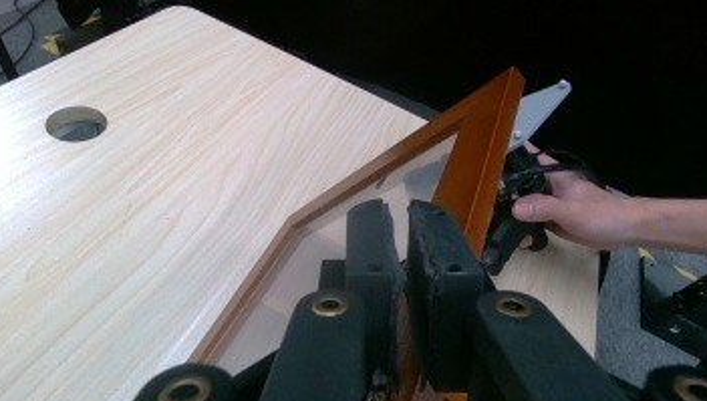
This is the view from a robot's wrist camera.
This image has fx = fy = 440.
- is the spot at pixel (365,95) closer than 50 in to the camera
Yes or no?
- yes
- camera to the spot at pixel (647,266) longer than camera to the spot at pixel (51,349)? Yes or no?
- yes
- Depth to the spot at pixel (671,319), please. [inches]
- approx. 53.9 in
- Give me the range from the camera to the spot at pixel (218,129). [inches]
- approx. 17.7 in
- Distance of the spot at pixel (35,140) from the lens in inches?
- approx. 15.1 in
